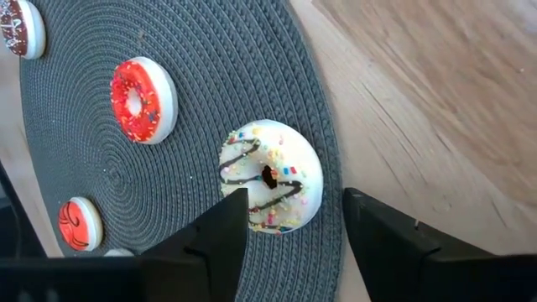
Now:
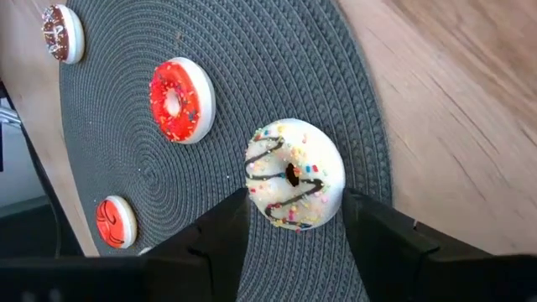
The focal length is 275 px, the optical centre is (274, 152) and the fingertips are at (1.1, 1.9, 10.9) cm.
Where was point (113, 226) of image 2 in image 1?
[76, 228]
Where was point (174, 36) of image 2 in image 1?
[137, 35]
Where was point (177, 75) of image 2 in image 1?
[137, 75]
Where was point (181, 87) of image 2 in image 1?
[141, 87]
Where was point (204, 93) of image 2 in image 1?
[164, 93]
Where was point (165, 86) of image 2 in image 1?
[126, 86]
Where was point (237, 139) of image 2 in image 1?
[199, 140]
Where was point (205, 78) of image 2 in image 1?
[167, 78]
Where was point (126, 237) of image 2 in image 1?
[90, 240]
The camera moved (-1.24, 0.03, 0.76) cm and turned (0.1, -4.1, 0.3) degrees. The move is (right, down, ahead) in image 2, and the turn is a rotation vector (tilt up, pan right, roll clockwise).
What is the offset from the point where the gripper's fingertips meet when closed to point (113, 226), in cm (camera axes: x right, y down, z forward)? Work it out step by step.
In image 1: (76, 228)
Lens distortion: small
Without the rotation = (76, 228) rotated by (-0.1, 4.1, -0.3) degrees = (105, 226)
Shift in x = 105 - 113 = -8 px, too small to triangulate
Estimated depth ≈ 23.9 cm
Right of the camera ≈ -14.2 cm
Down from the camera ≈ 6.4 cm
From the fingertips = (right, down, depth) - fingertips = (-14.2, 6.4, 23.9) - (1.1, 1.9, 10.9) = (-15.3, 4.5, 13.0) cm
Between the fingers? no
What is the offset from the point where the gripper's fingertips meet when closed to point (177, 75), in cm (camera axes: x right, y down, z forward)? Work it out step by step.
In image 1: (137, 75)
Lens distortion: small
Without the rotation = (137, 75) rotated by (-0.1, 4.1, -0.3) degrees = (160, 79)
Shift in x = 160 - 177 = -17 px
Pixels from centre = 160 - 274 = -114 px
Depth = (focal length * move right - pixels from centre * move ahead) / shift = (275 * (-1.24) - (-114) * 0.76) / (-17) = (-341 - (-86.64)) / (-17) = -254.36 / (-17) = 15.0 cm
Right of the camera = (x - centre x) * depth / focal length = (177 - 274) * 15.0 / 275 = -5.3 cm
Down from the camera = (y - centre y) * depth / focal length = (75 - 152) * 15.0 / 275 = -4.2 cm
From the fingertips = (right, down, depth) - fingertips = (-5.3, -4.2, 15.0) - (1.1, 1.9, 10.9) = (-6.4, -6.1, 4.1) cm
Between the fingers? no
